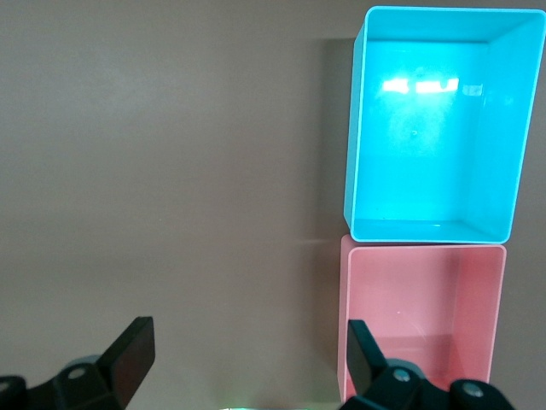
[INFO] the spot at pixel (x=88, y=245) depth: 587 mm
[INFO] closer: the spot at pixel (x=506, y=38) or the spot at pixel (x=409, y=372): The spot at pixel (x=409, y=372)
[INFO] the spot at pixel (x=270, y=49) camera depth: 528 mm
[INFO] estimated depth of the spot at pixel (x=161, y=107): 544 mm
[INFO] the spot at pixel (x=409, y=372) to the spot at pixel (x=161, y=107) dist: 542 mm
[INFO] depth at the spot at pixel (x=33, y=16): 516 mm
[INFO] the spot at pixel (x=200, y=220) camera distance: 581 mm
